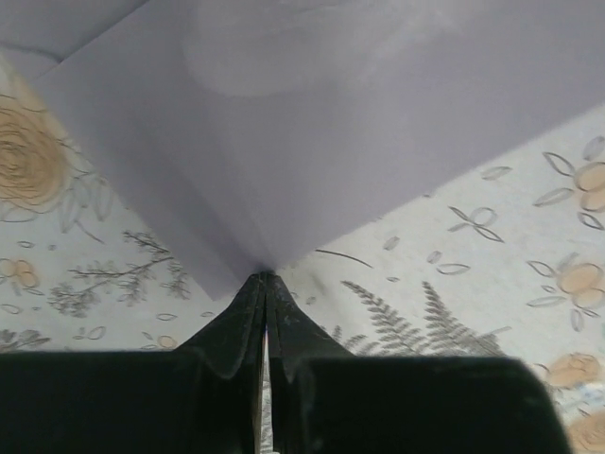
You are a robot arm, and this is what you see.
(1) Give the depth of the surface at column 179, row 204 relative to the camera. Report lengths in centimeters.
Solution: 13.8
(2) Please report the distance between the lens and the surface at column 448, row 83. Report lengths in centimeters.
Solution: 11.5
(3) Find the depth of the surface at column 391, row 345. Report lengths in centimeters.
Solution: 16.1
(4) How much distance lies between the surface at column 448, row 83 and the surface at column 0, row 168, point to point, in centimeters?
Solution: 15.0
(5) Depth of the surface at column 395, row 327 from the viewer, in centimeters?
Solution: 15.7
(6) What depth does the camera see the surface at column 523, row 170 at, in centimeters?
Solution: 12.6
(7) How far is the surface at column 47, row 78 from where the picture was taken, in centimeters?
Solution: 12.0
